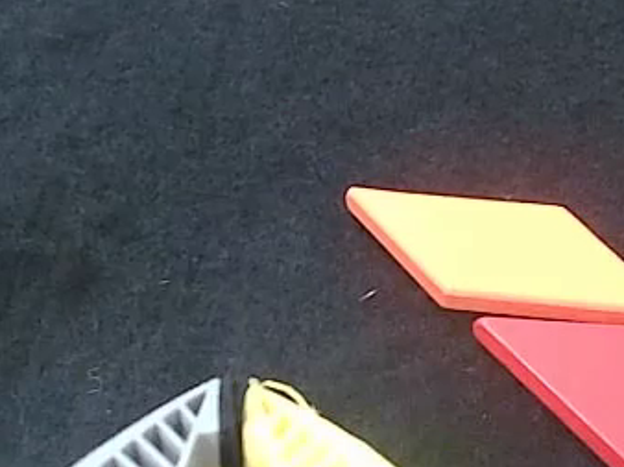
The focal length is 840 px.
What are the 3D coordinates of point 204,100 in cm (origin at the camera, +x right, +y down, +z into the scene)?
(-2.8, -3.5, 22.0)

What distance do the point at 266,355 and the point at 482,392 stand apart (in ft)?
0.153

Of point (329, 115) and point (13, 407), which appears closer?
point (13, 407)

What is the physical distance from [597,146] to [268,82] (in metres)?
0.083

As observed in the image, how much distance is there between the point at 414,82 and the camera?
0.219 metres

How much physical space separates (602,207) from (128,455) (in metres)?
0.132

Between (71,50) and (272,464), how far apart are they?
0.512 ft

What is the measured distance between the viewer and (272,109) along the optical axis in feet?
0.713

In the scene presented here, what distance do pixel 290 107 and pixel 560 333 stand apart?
88 millimetres

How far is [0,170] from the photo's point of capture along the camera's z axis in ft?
0.695

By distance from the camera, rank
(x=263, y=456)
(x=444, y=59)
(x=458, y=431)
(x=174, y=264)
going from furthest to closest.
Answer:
(x=444, y=59), (x=174, y=264), (x=458, y=431), (x=263, y=456)

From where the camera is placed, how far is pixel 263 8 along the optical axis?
0.235m

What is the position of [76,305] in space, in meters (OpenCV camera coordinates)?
(-0.055, 0.017, 0.192)

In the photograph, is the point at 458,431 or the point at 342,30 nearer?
the point at 458,431

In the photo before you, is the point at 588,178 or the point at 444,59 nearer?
the point at 588,178

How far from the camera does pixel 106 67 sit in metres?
0.228

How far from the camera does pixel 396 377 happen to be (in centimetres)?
17.9

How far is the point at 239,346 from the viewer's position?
7.28 inches

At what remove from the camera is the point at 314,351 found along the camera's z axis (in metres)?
0.183

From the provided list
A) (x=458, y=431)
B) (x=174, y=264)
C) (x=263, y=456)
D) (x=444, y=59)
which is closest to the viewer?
(x=263, y=456)

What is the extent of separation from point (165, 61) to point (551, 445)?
137 millimetres

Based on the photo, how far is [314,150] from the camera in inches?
8.28

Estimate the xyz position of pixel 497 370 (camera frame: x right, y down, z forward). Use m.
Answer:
(0.039, 0.029, 0.179)
